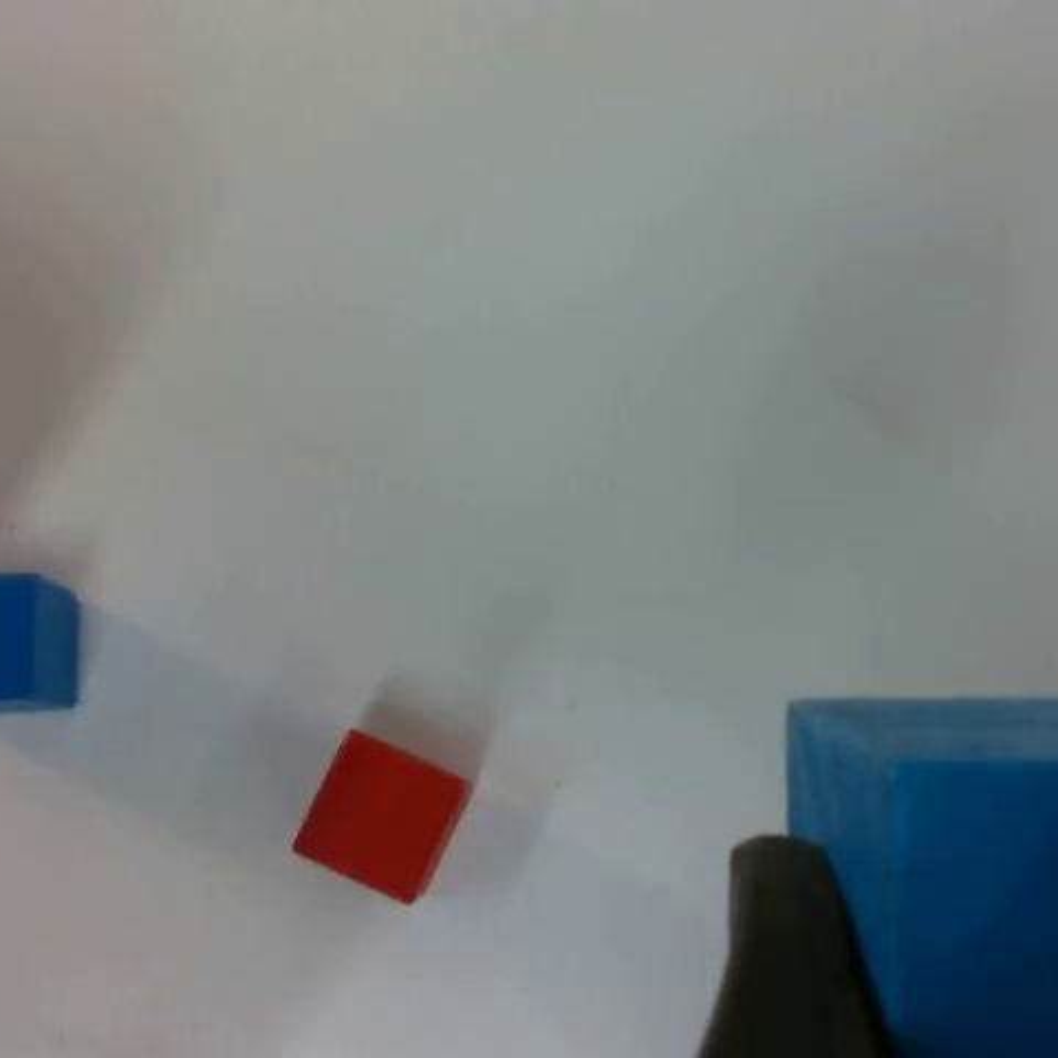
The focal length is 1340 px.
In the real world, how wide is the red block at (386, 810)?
3.0 cm.
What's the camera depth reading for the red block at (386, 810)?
29.6 cm.
